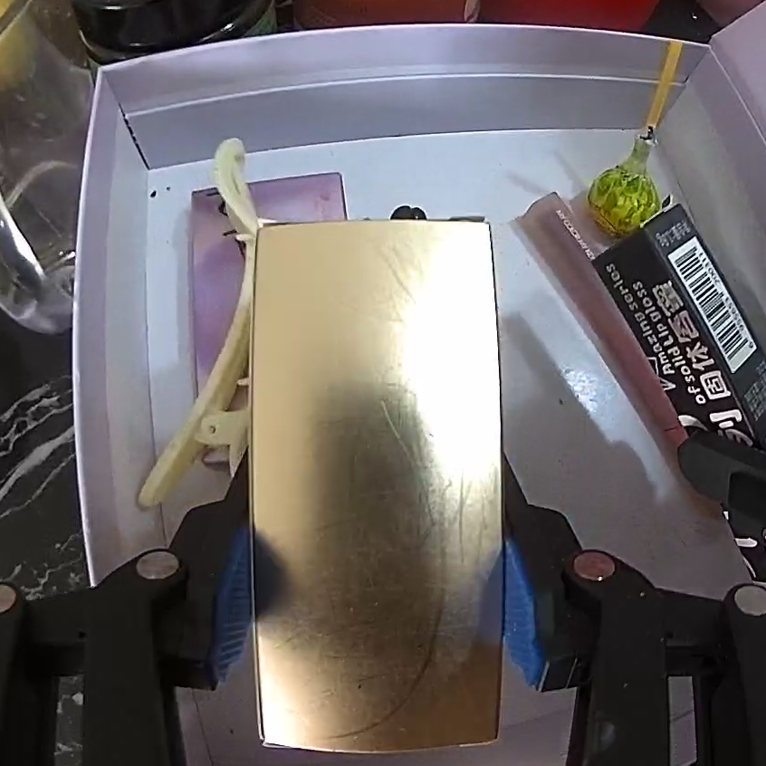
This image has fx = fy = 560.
Operator: Verify: width of the gold box at (x=374, y=320) > 2.8 cm?
Robot: yep
